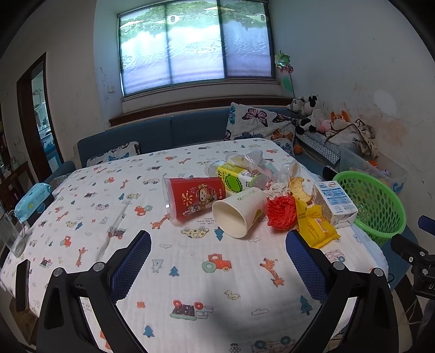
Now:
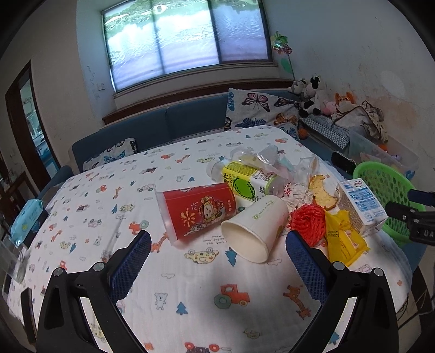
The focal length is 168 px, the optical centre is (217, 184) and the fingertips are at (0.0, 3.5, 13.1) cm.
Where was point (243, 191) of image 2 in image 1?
[233, 186]
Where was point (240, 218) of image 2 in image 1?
[227, 199]
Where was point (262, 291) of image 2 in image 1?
[242, 261]
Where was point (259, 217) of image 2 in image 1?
[242, 199]
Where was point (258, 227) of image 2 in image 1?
[240, 206]
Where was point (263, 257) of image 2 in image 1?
[243, 233]
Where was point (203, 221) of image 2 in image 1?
[198, 203]
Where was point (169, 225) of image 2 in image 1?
[170, 206]
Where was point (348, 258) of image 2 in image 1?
[316, 239]
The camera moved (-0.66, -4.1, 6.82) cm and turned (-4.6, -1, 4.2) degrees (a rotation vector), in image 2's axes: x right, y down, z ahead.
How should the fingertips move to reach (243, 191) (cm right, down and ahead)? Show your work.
In image 1: (233, 186)
Lens distortion: small
Without the rotation = (233, 186) rotated by (4.6, 1, -4.2) degrees = (236, 171)
Shift in y = 171 - 191 = -20 px
Pixels from centre = 171 - 184 = -13 px
Depth = (focal length · move down - pixels from centre · move ahead) / shift = (168 · (-4.1) - (-13) · 6.82) / (-20) = (-688.8 - (-88.66)) / (-20) = -600.14 / (-20) = 30.0 cm
Right of the camera = (x - centre x) · depth / focal length = (243 - 217) · 30.0 / 168 = 4.6 cm
Down from the camera = (y - centre y) · depth / focal length = (191 - 184) · 30.0 / 168 = 1.2 cm
From the fingertips = (right, down, depth) - fingertips = (4.6, 1.2, 30.0) - (0.0, 3.5, 13.1) = (4.6, -2.3, 16.9) cm
Between the fingers? no
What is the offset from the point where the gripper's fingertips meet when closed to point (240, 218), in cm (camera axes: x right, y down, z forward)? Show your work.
In image 1: (227, 199)
Lens distortion: small
Without the rotation = (227, 199) rotated by (4.6, 1, -4.2) degrees = (230, 185)
Shift in y = 185 - 218 = -33 px
Pixels from centre = 185 - 184 = 1 px
Depth = (focal length · move down - pixels from centre · move ahead) / shift = (168 · (-4.1) - 1 · 6.82) / (-33) = (-688.8 - 6.82) / (-33) = -695.62 / (-33) = 21.1 cm
Right of the camera = (x - centre x) · depth / focal length = (240 - 217) · 21.1 / 168 = 2.9 cm
Down from the camera = (y - centre y) · depth / focal length = (218 - 184) · 21.1 / 168 = 4.3 cm
From the fingertips = (right, down, depth) - fingertips = (2.9, 4.3, 21.1) - (0.0, 3.5, 13.1) = (2.9, 0.8, 8.0) cm
Between the fingers? no
